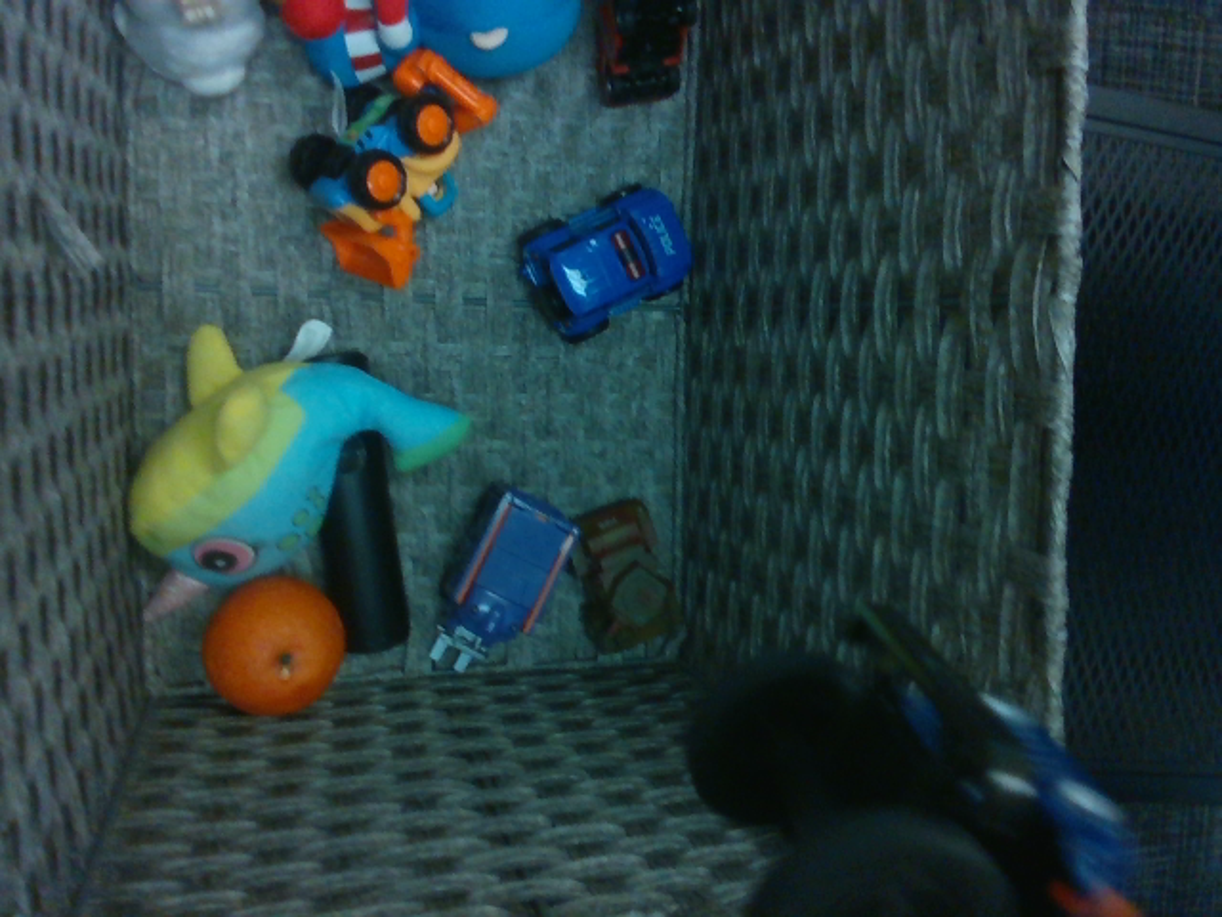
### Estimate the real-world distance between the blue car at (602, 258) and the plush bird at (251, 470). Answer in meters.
Measured point to point, the blue car at (602, 258) and the plush bird at (251, 470) are 0.205m apart.

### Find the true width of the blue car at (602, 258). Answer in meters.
The blue car at (602, 258) measures 0.057m across.

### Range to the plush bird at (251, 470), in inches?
From where the picture was taken, the plush bird at (251, 470) is about 21.2in away.

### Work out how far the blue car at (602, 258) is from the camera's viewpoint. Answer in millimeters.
The range from the camera to the blue car at (602, 258) is 600mm.

